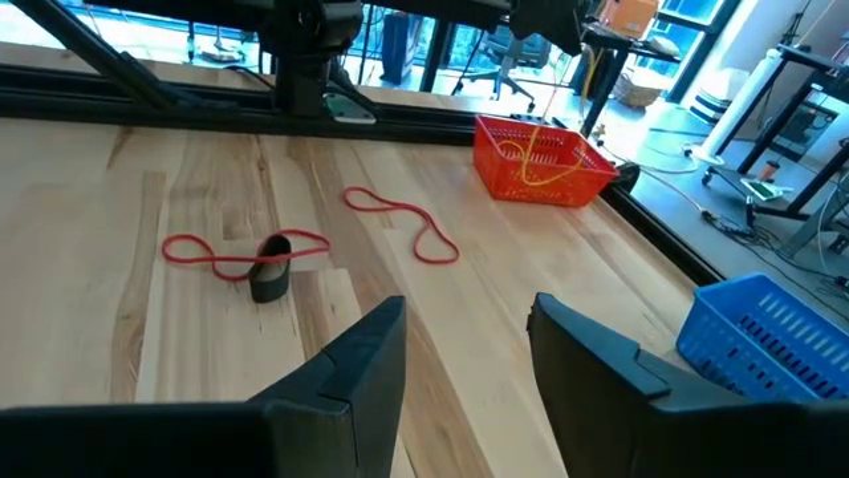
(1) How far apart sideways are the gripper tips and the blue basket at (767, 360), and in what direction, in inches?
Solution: Right 8.6 in
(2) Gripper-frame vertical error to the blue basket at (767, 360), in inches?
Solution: Down 4.9 in
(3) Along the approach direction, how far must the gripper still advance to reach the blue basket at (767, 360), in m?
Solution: 0.150 m
